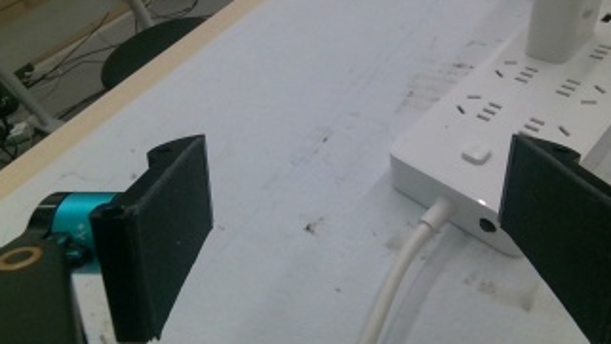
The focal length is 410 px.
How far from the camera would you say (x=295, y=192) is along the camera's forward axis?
270 mm

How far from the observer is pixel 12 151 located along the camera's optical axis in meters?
1.58

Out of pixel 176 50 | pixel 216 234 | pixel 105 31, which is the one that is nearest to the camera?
pixel 216 234

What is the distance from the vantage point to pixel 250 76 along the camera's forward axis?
37.7 centimetres

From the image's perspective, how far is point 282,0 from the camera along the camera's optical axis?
1.548 feet

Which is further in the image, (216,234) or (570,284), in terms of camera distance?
(216,234)

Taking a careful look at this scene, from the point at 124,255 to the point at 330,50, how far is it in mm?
335

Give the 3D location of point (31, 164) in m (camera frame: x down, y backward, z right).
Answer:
(-0.007, -0.389, -0.253)

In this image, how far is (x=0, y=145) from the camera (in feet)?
5.28

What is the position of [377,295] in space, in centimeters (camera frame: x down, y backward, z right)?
(6.2, -21.0, 3.7)

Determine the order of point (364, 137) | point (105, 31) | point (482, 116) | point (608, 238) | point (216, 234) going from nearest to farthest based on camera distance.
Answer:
point (608, 238) < point (482, 116) < point (216, 234) < point (364, 137) < point (105, 31)

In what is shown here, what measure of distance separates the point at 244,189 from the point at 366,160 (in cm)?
8.5

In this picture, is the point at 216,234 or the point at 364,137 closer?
the point at 216,234

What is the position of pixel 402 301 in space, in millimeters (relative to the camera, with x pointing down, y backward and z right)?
(64, -205, 48)

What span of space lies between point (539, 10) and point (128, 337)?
0.27 meters

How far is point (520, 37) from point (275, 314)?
9.54 inches

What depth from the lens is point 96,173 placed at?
333 mm

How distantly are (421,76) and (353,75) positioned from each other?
2.22 inches

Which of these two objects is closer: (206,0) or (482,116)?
(482,116)

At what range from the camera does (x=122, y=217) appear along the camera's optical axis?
69 mm

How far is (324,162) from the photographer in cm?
28.2

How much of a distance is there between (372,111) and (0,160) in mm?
1706

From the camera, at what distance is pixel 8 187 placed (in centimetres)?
36.8
